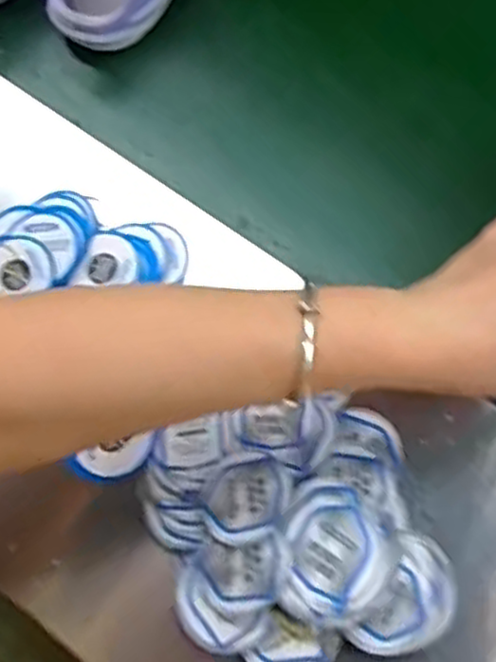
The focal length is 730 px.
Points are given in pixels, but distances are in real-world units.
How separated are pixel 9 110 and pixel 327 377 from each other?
304 mm

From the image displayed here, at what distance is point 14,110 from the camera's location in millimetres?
486

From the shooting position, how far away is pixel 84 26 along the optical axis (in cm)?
49.3

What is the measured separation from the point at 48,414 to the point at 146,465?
0.422 ft

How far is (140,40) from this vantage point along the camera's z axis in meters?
0.526

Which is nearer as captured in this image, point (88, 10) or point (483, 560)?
point (483, 560)

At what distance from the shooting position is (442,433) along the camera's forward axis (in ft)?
1.440

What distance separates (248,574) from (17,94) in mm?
337

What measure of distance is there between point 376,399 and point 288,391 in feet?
0.394

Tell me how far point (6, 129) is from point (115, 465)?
0.768 ft

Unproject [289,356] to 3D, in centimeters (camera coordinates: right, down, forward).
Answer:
(1.9, 0.9, 32.8)

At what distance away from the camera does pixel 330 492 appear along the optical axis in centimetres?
41.0

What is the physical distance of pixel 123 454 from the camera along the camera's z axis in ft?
1.416

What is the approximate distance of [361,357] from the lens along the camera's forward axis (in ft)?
1.095

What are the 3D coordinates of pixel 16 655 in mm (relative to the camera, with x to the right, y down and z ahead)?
(-147, 201, 524)

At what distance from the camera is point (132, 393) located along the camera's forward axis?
31.6cm

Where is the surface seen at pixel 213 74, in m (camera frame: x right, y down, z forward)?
(-0.027, -0.199, 0.541)

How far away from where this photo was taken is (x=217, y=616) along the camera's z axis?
1.322 ft

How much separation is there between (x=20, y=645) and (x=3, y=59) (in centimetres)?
39.9
